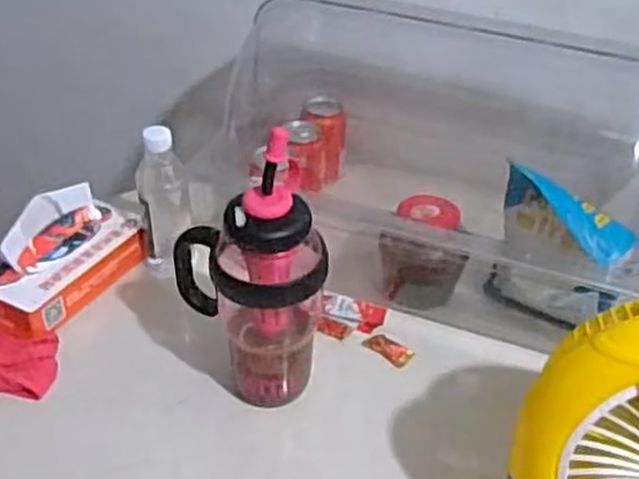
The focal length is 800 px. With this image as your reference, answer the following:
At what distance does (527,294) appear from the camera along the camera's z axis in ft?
3.014

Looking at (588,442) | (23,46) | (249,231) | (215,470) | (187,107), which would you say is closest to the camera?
(588,442)

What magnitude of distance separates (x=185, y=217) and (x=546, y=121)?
1.620ft

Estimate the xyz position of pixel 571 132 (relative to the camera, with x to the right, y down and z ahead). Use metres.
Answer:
(0.330, -0.141, 1.045)

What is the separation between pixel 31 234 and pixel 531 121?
0.653m

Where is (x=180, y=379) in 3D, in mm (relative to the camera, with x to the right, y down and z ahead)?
(-150, 150, 862)

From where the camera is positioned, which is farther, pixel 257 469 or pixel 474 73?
pixel 474 73

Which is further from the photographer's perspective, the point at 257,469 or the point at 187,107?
the point at 187,107

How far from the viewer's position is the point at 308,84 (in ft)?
3.744

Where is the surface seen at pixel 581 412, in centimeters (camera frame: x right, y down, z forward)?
(19.6, 12.9, 59.3)

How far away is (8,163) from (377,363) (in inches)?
39.65

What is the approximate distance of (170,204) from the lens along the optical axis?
91.7 cm

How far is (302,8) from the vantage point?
1.020 metres

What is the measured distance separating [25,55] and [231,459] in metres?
0.956

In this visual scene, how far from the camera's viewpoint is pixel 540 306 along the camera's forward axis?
3.000 ft

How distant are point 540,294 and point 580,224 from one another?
0.137 metres

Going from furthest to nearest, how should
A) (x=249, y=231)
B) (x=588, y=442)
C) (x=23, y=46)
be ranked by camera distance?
(x=23, y=46) > (x=249, y=231) > (x=588, y=442)

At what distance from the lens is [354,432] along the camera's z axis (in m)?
0.821

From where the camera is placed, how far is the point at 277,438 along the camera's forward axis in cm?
81.7

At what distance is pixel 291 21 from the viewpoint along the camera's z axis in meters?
1.034

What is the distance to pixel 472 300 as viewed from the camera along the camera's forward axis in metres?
0.951

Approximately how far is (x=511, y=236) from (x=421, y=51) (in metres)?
0.319

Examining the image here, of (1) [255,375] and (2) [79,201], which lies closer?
(1) [255,375]
